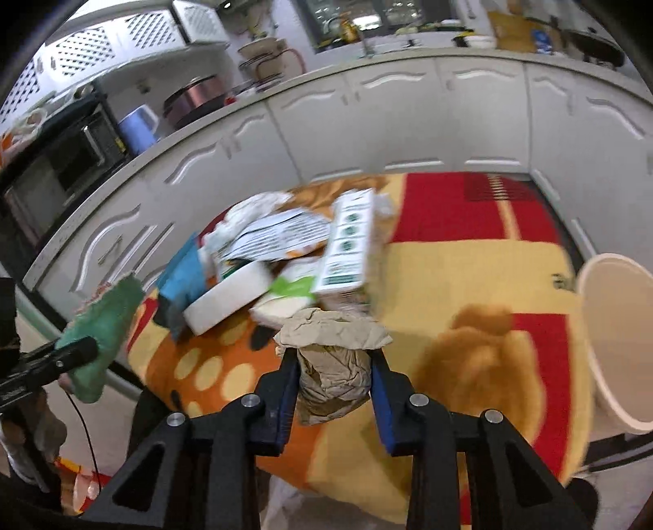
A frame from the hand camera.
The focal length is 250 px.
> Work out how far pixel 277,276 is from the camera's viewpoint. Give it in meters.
0.242 m.
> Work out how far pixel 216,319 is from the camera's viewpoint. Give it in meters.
0.212 m.
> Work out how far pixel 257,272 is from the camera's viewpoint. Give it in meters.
0.218 m.
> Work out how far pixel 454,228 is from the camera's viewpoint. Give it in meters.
0.229 m.
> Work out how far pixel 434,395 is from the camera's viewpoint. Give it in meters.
0.142 m.
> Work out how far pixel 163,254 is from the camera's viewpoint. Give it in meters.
0.654 m.
